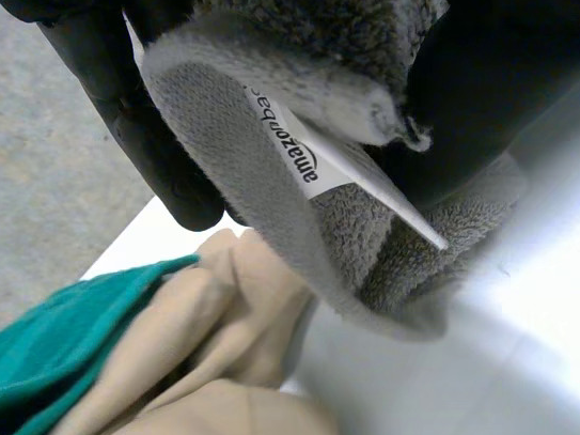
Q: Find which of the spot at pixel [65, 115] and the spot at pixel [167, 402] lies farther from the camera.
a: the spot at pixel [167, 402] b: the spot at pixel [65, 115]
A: b
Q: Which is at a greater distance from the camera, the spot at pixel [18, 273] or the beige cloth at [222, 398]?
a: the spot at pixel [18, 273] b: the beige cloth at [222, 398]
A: a
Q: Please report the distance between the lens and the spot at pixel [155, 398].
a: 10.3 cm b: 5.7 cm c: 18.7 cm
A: c
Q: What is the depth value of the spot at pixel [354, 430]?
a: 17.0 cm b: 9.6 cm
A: a
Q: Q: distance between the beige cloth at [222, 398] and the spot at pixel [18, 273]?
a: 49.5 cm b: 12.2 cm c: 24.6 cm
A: a
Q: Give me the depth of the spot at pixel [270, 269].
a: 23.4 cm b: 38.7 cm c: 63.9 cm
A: a
